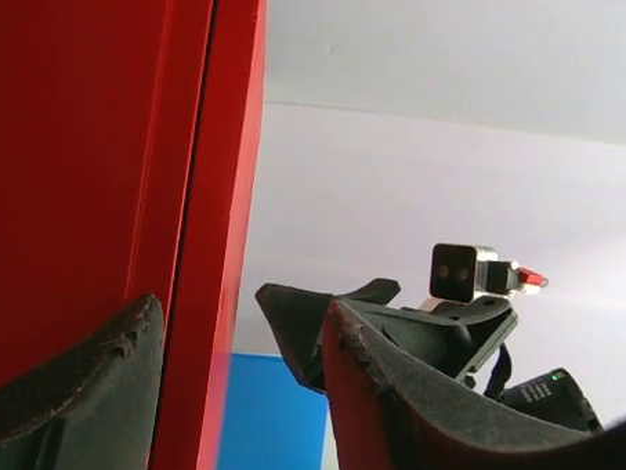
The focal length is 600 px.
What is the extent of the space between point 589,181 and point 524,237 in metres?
0.128

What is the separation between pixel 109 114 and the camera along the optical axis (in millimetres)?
154

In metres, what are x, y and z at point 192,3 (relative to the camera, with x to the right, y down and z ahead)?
(-0.033, -0.063, 0.159)

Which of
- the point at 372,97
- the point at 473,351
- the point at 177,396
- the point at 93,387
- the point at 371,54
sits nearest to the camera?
the point at 93,387

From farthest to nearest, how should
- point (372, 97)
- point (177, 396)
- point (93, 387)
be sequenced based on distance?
point (372, 97)
point (177, 396)
point (93, 387)

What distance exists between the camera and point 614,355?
0.862 meters

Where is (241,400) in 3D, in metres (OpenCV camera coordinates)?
(-0.088, 0.199, 0.715)

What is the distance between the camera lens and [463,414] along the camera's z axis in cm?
7.8

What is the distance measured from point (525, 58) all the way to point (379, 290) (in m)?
0.445

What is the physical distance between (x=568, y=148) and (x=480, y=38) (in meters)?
0.303

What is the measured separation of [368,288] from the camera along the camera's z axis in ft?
1.456

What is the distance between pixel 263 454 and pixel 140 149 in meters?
0.628

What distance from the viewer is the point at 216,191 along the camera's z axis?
157 mm

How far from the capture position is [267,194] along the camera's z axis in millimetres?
903

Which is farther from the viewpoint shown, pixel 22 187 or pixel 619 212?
pixel 619 212

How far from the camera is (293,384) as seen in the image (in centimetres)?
72.4

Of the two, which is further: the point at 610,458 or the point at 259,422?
the point at 259,422

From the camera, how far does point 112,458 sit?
0.297ft

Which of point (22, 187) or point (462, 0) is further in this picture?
point (462, 0)

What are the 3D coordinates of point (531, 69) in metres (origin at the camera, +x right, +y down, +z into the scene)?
(0.267, -0.203, 0.766)

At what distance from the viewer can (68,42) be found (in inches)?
6.07

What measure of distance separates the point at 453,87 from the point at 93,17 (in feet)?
2.422

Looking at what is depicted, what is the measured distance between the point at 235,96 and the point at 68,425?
0.361 ft
